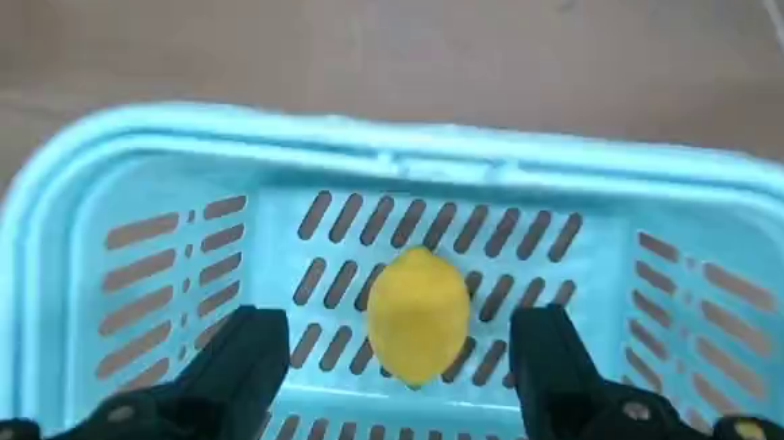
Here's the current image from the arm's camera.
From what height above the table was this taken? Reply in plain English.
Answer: It's 36.1 cm up.
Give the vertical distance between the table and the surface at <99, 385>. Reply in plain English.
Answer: Its height is 14.8 cm.
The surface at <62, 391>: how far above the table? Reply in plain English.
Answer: Its height is 16.6 cm.
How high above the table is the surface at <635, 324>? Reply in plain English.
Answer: It's 3.3 cm up.
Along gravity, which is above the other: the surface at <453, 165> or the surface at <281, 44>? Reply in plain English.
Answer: The surface at <453, 165> is higher.
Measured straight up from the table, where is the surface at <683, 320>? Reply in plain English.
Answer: It's 8.3 cm up.
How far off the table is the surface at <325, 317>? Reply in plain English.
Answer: Its height is 0.0 cm.
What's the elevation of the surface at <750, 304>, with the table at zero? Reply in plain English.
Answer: Its height is 13.4 cm.
